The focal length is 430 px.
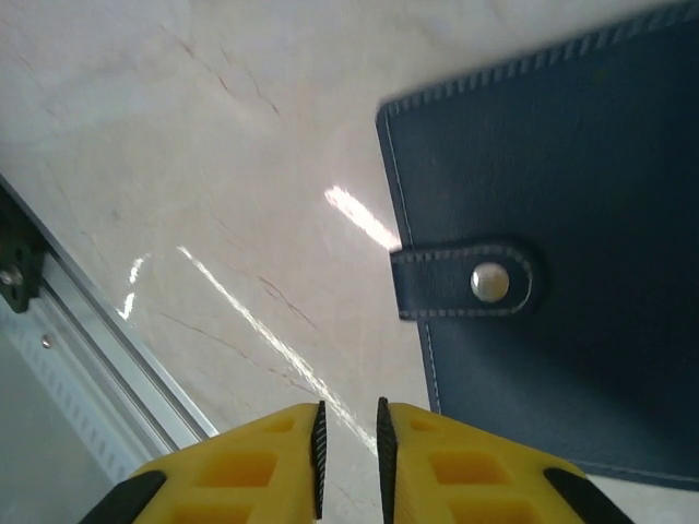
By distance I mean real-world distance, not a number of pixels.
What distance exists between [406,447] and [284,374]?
123mm

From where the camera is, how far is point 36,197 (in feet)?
0.89

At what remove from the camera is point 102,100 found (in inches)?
8.33

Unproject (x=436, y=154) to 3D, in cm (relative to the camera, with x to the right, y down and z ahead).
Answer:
(2.5, -2.9, 11.4)

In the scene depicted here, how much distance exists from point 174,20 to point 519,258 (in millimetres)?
164

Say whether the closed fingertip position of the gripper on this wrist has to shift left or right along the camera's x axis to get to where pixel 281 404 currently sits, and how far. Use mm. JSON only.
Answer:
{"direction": "left", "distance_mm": 30}

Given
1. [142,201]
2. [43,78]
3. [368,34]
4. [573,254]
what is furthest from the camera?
[43,78]

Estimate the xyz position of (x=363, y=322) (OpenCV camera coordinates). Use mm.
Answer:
(7, 22, 157)

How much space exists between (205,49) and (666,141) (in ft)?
0.52

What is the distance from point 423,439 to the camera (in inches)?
2.82

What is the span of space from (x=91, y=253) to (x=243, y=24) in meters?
0.17

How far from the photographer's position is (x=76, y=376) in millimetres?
291

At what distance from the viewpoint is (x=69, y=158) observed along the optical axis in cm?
24.0

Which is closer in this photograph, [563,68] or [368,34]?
[563,68]

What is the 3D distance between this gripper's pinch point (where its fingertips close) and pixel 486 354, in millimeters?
47

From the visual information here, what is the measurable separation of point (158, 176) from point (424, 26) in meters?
0.14

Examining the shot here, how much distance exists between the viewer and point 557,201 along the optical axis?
102 mm

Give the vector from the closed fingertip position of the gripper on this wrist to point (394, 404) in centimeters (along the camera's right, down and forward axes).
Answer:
(0.9, -0.7, -0.7)

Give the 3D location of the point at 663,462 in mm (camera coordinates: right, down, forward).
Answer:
(77, 48, 102)

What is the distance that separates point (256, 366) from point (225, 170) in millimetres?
87

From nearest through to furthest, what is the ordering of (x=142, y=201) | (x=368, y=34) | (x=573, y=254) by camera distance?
(x=573, y=254) < (x=368, y=34) < (x=142, y=201)

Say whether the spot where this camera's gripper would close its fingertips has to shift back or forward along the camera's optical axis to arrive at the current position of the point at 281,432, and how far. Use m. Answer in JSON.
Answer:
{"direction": "back", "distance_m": 0.017}

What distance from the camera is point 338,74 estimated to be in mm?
140

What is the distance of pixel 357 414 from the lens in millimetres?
169

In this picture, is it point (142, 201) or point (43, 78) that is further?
point (43, 78)

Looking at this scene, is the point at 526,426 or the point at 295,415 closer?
the point at 295,415

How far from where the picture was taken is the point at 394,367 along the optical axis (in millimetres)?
154
